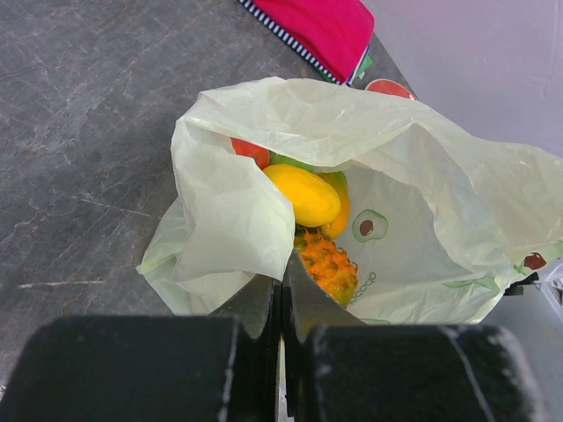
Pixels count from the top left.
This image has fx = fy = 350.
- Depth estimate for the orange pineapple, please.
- 37.4 centimetres
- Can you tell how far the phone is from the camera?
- not visible
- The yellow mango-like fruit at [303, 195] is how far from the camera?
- 37.4 centimetres
